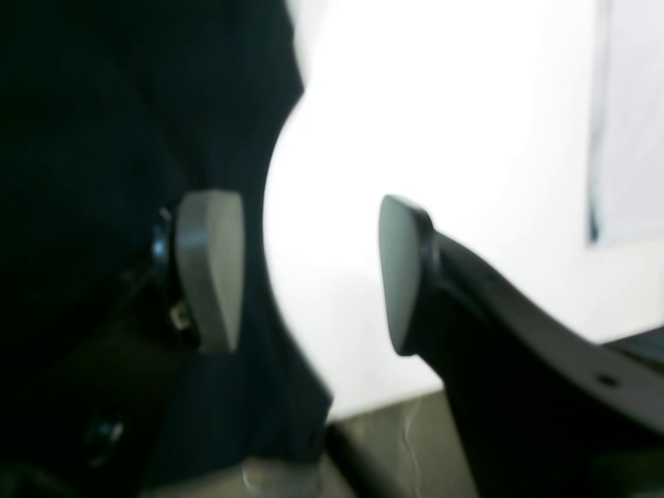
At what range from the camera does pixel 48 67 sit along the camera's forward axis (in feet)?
0.462

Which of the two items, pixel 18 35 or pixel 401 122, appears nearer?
pixel 18 35

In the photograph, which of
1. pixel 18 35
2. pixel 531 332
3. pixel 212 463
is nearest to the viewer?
pixel 531 332

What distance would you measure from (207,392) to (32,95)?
14.7 centimetres

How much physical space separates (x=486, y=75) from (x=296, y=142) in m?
0.135

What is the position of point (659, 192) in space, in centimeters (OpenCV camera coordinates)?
(28.2, -4.9, 34.2)

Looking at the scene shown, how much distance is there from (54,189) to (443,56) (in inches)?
8.29

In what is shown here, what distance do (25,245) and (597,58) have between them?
1.217 feet

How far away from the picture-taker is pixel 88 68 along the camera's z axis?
14.7 cm

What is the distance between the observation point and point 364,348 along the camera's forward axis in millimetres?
221

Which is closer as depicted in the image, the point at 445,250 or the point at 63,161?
the point at 445,250

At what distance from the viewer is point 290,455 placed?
20.4 centimetres

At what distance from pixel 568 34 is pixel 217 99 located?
0.248 meters

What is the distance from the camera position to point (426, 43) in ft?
0.710

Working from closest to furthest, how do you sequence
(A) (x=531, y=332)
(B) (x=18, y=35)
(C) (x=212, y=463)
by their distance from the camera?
(A) (x=531, y=332), (B) (x=18, y=35), (C) (x=212, y=463)

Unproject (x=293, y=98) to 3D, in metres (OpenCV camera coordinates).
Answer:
(-0.019, -0.074, 0.187)

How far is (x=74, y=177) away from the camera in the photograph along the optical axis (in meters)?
0.149

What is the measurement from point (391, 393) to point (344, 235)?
0.102m

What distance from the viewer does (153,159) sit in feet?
0.521

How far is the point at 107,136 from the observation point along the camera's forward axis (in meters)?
0.153

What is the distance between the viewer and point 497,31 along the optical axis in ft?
0.784

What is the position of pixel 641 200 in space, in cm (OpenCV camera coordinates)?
(25.8, -4.0, 33.1)

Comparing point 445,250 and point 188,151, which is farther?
point 188,151
